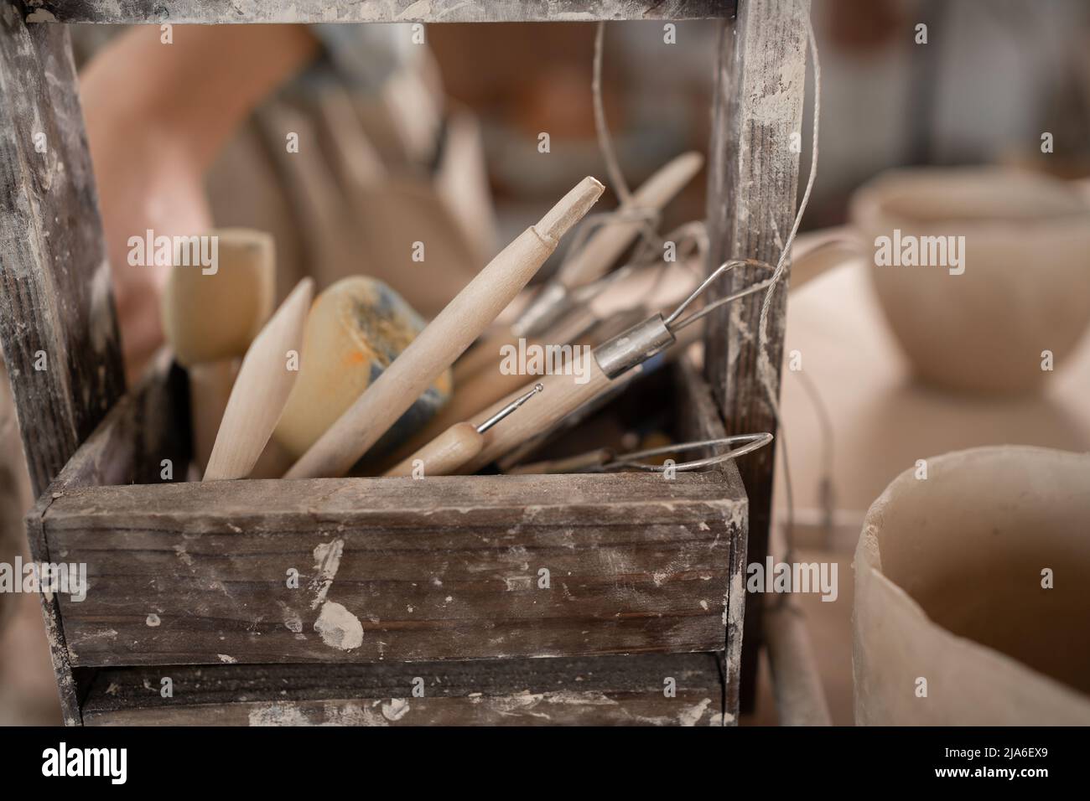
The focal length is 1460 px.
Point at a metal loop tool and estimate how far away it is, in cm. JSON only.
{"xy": [635, 457], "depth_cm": 44.7}
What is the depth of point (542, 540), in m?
0.400
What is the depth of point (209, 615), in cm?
40.6
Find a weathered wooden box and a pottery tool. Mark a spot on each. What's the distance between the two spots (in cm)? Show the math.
Weathered wooden box: pixel (392, 581), depth ≈ 40.3 cm
Pottery tool: pixel (603, 369), depth ≈ 41.5 cm
Gap in the image plane ≈ 8.3 cm
Depth gap = 41.5 - 40.3 = 1.2 cm
Distance = √(gap in the image plane² + depth gap²) = √(8.3² + 1.2²) = 8.4 cm
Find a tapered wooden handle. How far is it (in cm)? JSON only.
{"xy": [443, 339], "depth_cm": 40.7}
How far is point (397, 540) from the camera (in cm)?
39.8
